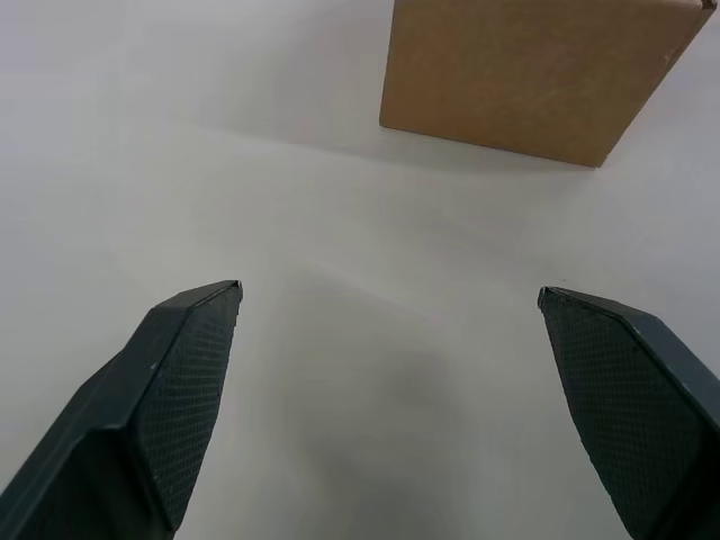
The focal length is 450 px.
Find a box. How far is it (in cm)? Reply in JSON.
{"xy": [529, 73], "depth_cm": 14.2}
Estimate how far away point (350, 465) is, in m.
0.10
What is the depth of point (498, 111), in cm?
15.7
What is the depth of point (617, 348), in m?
0.07
